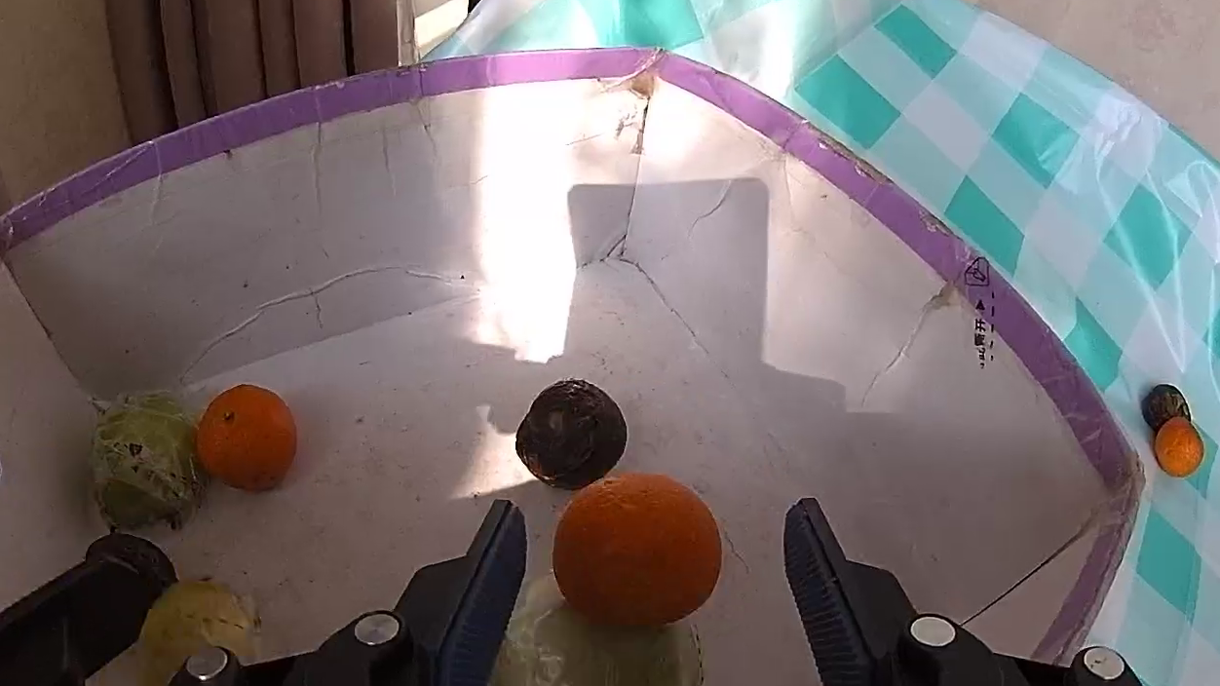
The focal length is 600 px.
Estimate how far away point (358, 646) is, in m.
0.070
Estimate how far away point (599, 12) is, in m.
0.240
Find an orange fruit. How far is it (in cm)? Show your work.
Location: (637, 545)
Edge pixels: (553, 550), (721, 550)
Size in pixels = 721 - 553 = 168 px
Physical size ≈ 4.2 cm
Distance from the camera = focal length × physical size / size in pixels = 600 × 4.2 / 168 = 15.0 cm
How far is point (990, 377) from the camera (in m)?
0.160
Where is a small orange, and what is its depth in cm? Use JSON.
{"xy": [247, 439], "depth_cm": 17.9}
